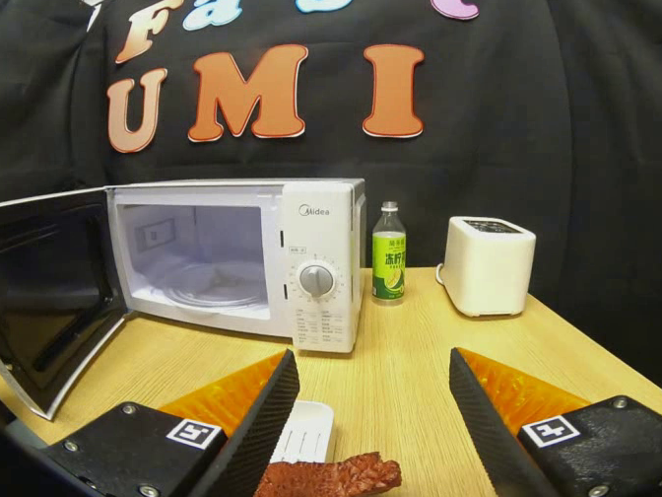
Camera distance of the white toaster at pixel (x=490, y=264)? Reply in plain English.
17 inches, roughly.
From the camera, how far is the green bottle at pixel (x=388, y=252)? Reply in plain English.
Around 21 inches.
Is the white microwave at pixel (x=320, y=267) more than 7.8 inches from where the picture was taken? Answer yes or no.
yes
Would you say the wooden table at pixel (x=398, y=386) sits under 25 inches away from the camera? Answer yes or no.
yes
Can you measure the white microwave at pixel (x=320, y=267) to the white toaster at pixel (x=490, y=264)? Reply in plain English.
Looks like 10 inches.
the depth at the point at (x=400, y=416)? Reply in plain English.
11 inches.
